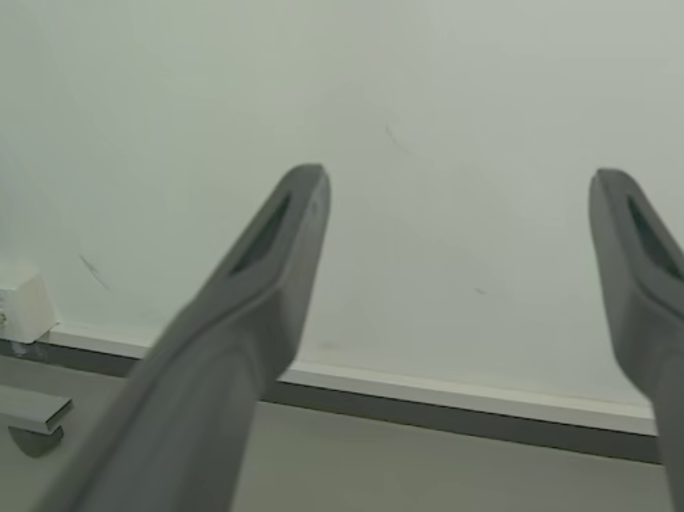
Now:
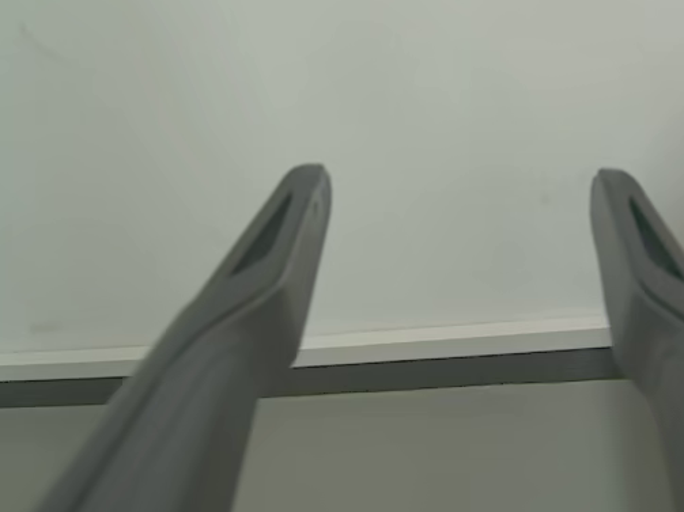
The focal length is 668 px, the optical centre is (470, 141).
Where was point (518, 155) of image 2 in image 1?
out of view
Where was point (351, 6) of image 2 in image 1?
[633, 146]
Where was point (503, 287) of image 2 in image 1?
out of view
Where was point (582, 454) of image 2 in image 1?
out of view
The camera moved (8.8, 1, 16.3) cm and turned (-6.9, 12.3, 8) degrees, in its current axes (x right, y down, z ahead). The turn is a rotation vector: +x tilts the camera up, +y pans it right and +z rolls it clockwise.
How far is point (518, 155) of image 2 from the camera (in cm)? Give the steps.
In image 1: out of view, so can't triangulate
Depth: about 49.3 cm
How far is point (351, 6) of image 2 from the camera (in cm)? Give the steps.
In image 1: (633, 146)
Lens distortion: small
With the camera's turn undone = (633, 146) rotated by (6.9, -12.3, -8) degrees = (481, 54)
Shift in x = 481 - 351 = 130 px
Pixels from centre = 481 - 470 = 11 px
Depth = (focal length * move right - pixels from centre * move ahead) / shift = (668 * 8.8 - 11 * 16.3) / 130 = (5878.4 - 179.3) / 130 = 5699.1 / 130 = 43.8 cm
